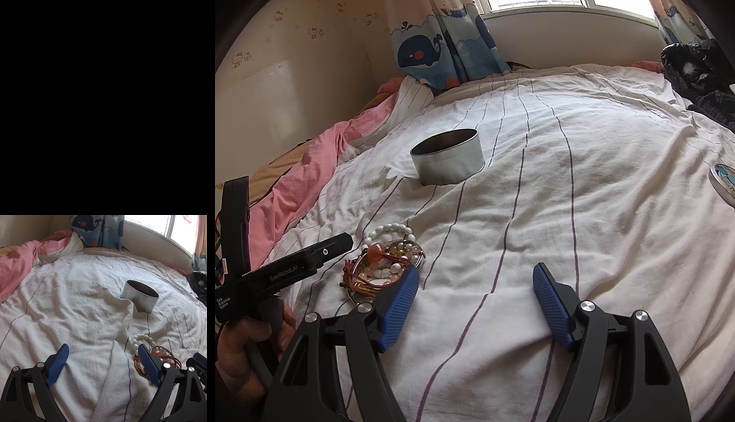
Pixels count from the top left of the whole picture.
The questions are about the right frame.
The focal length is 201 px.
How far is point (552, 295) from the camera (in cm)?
8.6
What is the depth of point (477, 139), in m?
0.250
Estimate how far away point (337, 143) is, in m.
0.490
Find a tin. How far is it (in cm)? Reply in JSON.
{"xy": [449, 156], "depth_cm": 23.1}
